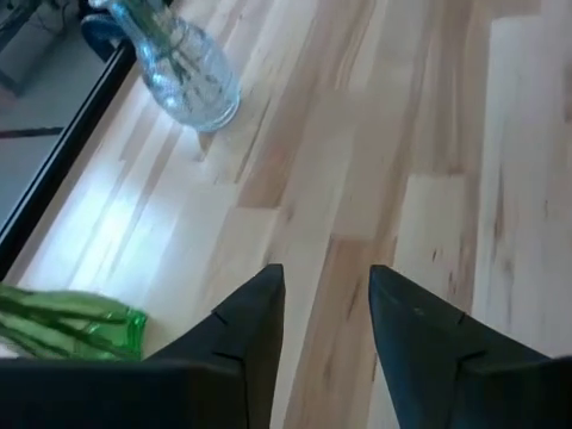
The point at <460, 346> is how far from the camera? Give it in cm.
approx. 6.3 centimeters
Work out which of the point at <123, 335> and the point at <211, 222> is closer to the camera.
the point at <123, 335>
The point at <74, 171> and the point at <215, 228>: which of them is farther from the lens?
the point at <74, 171>
The point at <279, 334> and the point at <546, 200>: which is further from the camera?
the point at <546, 200>
How far do you reckon the point at <74, 171> is from the point at <211, 222>? Give it in cm.
approx. 21.6 centimeters
